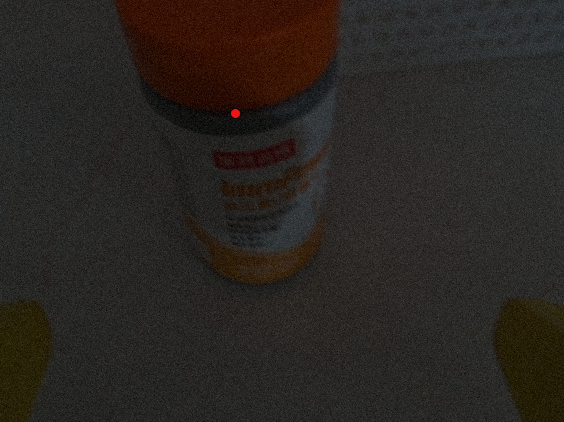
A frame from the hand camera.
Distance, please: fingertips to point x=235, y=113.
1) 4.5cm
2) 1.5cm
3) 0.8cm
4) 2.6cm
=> 1) 4.5cm
